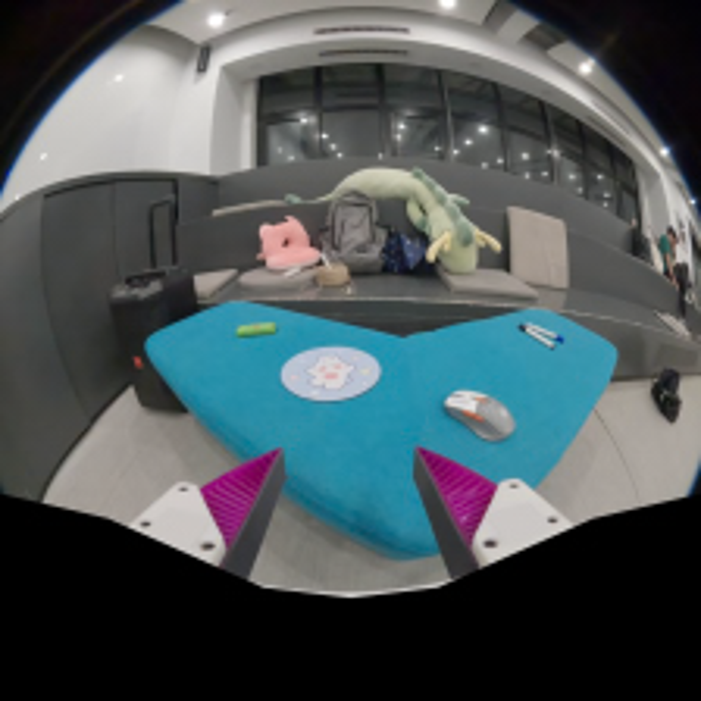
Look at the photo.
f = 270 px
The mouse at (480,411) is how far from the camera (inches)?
I'd say 14.9 in.
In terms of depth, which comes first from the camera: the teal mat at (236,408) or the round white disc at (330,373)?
It looks like the teal mat is nearer.
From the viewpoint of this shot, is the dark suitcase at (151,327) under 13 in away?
No.
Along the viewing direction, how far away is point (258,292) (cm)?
Approximately 114.1 cm.
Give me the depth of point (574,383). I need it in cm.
It's 47.1 cm away.
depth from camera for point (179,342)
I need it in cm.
It's 68.7 cm away.
